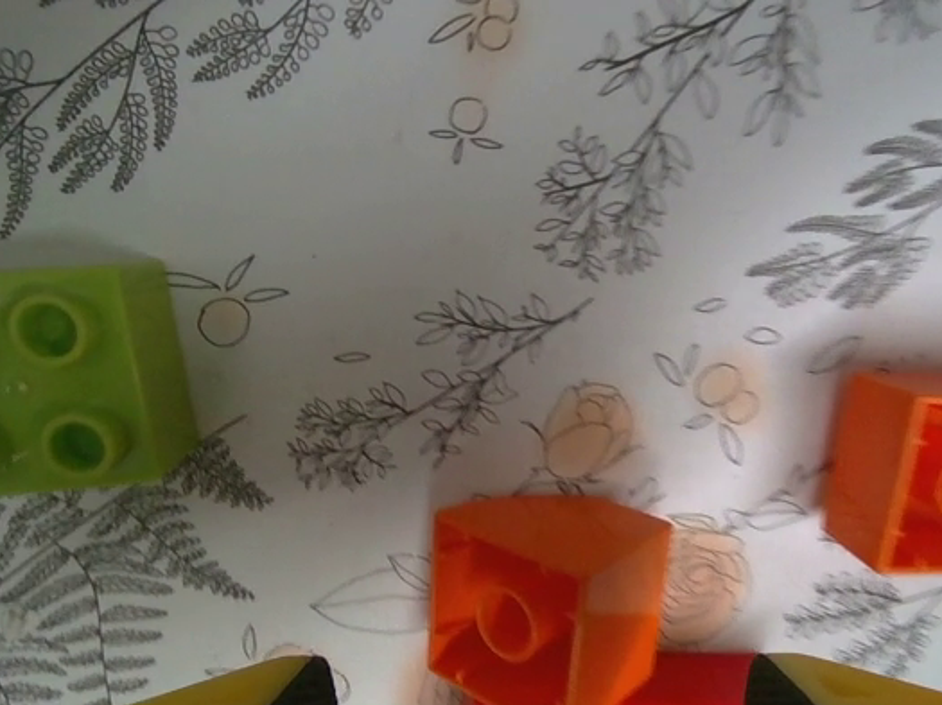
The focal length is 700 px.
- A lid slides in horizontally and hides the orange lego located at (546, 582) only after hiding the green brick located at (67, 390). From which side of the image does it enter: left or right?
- left
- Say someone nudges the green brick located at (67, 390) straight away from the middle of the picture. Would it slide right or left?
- left
